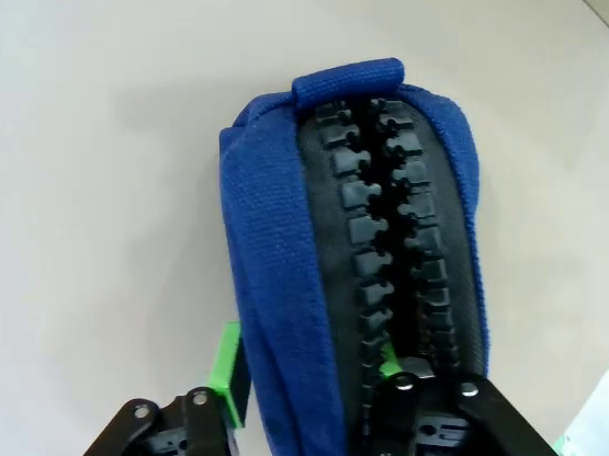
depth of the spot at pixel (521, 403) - 23.4cm.
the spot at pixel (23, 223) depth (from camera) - 16.0cm.
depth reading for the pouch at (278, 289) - 9.6cm.
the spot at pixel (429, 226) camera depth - 10.1cm.
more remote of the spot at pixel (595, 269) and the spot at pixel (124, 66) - The spot at pixel (595, 269).
